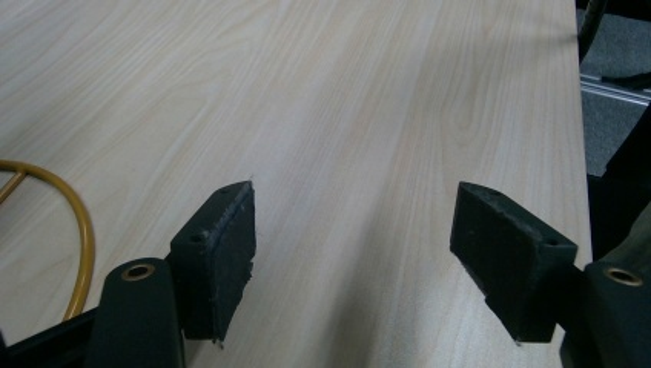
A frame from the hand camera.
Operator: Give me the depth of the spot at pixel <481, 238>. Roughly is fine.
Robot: ~9 cm
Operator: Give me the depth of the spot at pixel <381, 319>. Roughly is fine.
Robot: ~15 cm
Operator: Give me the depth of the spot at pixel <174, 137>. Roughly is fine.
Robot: ~20 cm
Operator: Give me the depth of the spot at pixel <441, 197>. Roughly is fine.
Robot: ~18 cm
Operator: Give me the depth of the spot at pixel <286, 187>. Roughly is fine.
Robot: ~18 cm
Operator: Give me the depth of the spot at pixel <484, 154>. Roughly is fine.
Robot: ~20 cm
